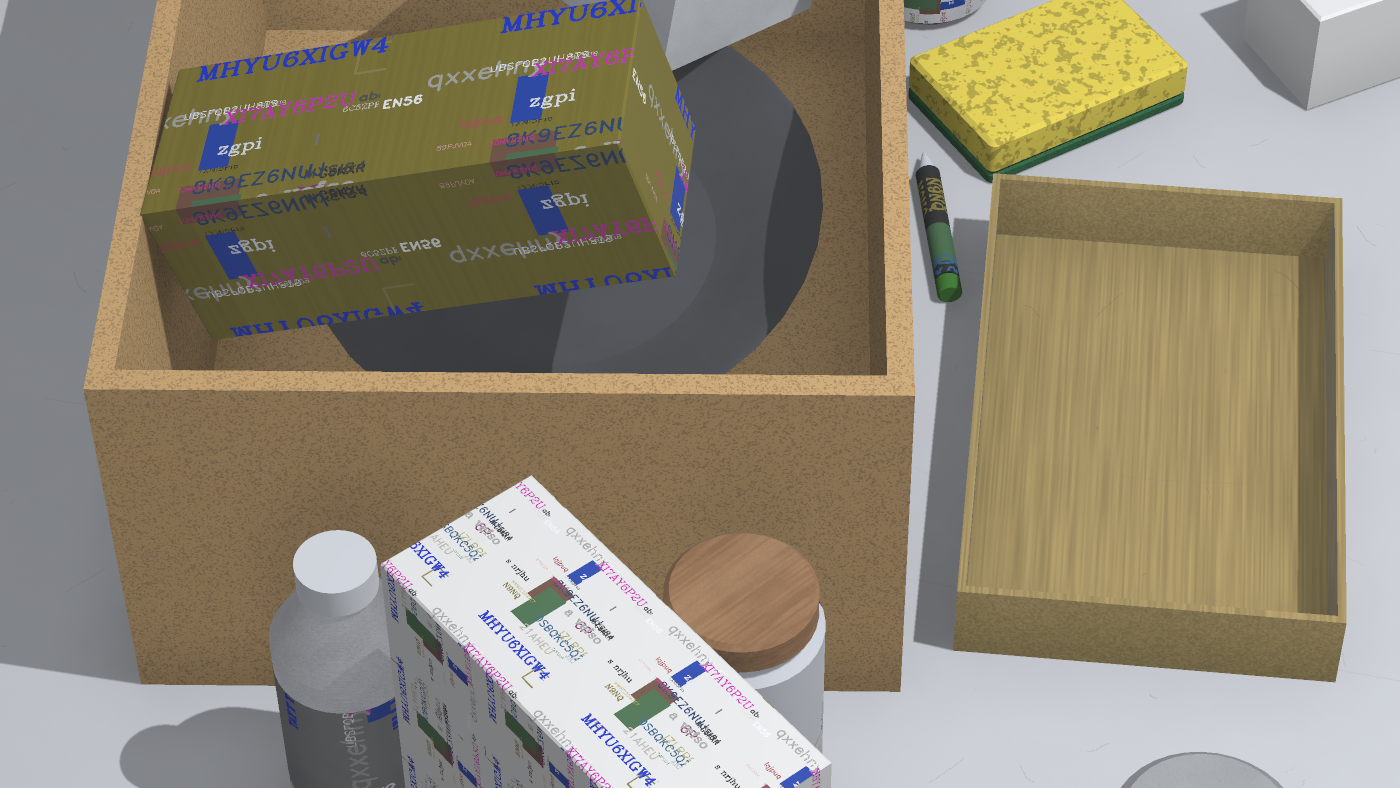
<question>Which object, the pen at (x=938, y=231) or the bottle at (x=336, y=669), has more distance to the camera?
A) the pen
B) the bottle</question>
<answer>A)</answer>
<question>What's the camera depth reading for pixel (x=254, y=133)?
A) 0.94 m
B) 1.37 m
C) 0.65 m</question>
<answer>B)</answer>
<question>Which is farther from the spot the photo was taken from, pixel (x=1324, y=337) or the box at (x=423, y=170)?
A) the box at (x=423, y=170)
B) pixel (x=1324, y=337)</question>
<answer>B)</answer>
<question>Measure the tray at (x=1158, y=430) to the box at (x=423, y=170), straight line.
A) 0.36 m
B) 0.20 m
C) 0.11 m
D) 0.06 m</question>
<answer>A)</answer>
